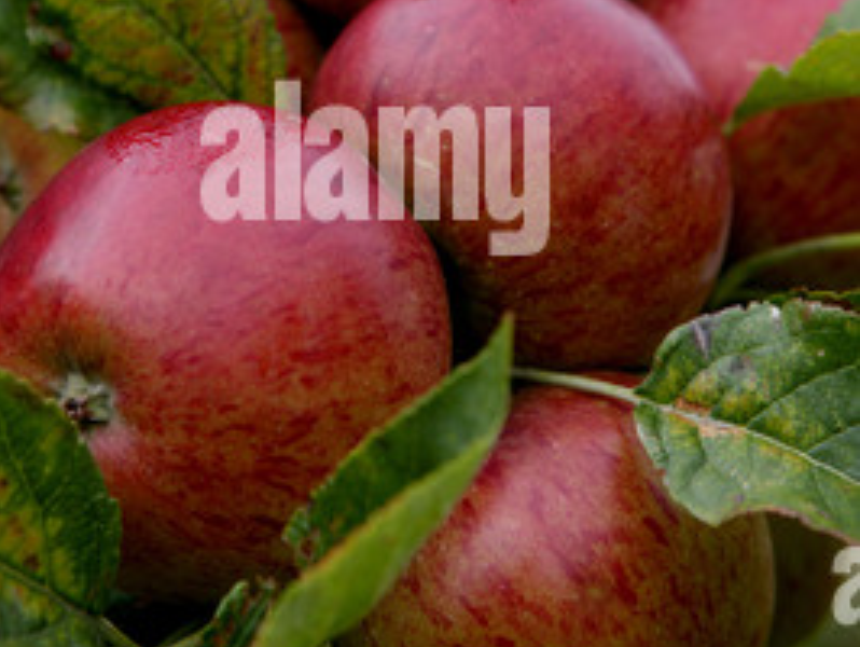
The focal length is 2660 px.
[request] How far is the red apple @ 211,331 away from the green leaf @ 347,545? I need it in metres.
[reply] 0.054
